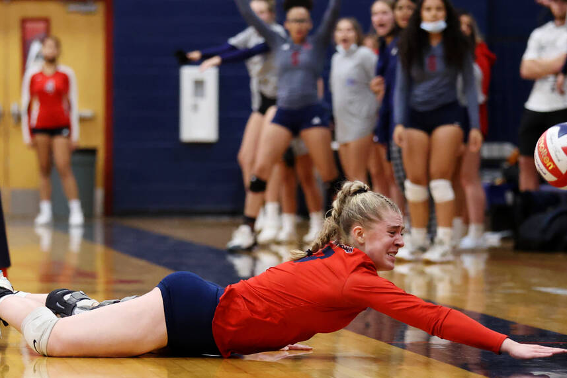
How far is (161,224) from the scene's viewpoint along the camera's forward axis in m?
23.3

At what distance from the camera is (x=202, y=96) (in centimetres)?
2605

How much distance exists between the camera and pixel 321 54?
16.9m

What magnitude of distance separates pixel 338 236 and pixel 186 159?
19.1m

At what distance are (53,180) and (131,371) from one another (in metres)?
18.2

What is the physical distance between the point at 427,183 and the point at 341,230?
7386mm

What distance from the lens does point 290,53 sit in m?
16.7

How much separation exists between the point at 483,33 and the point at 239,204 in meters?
3.83

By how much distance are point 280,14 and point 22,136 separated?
3679 millimetres

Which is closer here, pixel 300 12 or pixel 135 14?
pixel 300 12

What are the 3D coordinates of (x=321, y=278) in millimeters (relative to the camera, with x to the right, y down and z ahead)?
(132, 307, 6945)

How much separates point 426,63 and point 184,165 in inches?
477

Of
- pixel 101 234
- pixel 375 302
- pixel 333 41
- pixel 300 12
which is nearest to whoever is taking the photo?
pixel 375 302

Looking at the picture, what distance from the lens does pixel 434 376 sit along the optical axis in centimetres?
668

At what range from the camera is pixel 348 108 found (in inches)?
676

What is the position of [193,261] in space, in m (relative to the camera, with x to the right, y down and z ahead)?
(-0.63, 0.51, 14.27)

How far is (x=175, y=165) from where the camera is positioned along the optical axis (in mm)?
26250

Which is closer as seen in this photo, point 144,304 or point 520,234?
point 144,304

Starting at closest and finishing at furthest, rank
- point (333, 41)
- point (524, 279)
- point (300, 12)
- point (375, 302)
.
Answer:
point (375, 302) → point (524, 279) → point (300, 12) → point (333, 41)

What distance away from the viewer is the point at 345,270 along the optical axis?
690cm

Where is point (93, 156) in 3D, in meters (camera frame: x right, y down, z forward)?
(-2.33, -0.40, 24.88)

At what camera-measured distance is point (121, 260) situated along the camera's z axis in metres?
14.4
